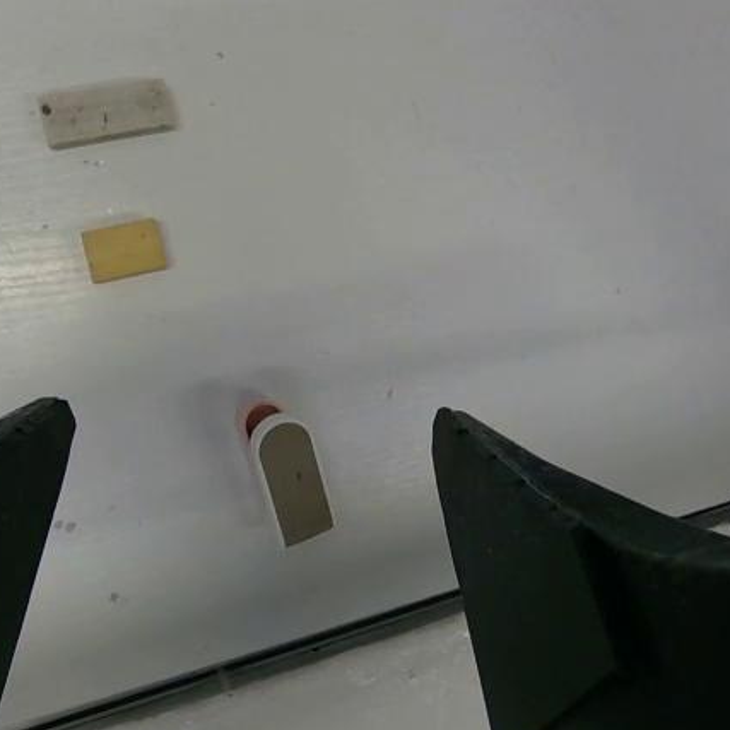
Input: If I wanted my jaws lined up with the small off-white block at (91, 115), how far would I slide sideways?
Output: Left: 7 centimeters.
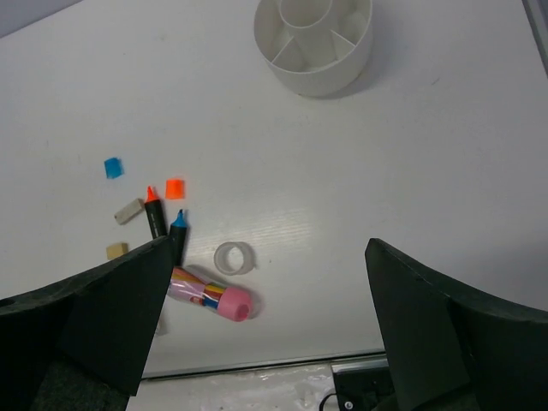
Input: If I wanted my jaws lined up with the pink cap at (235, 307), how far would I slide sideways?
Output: Left: 6 centimeters.
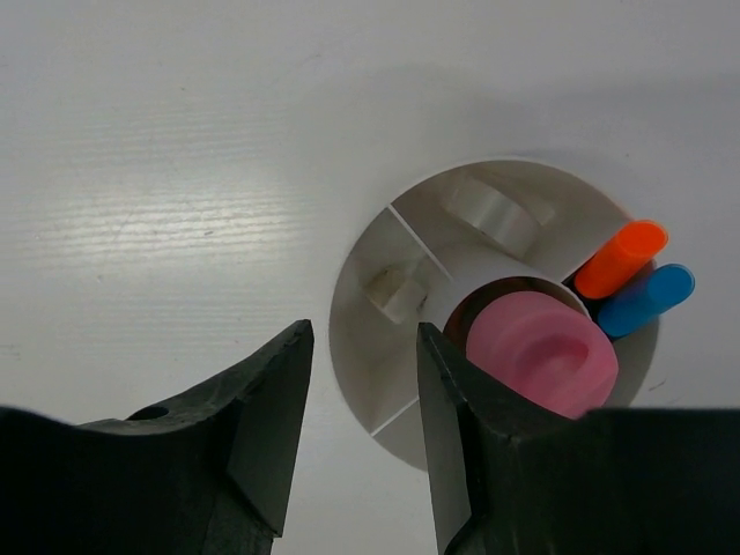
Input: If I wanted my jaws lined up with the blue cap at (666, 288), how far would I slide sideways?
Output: Right: 12 centimeters.
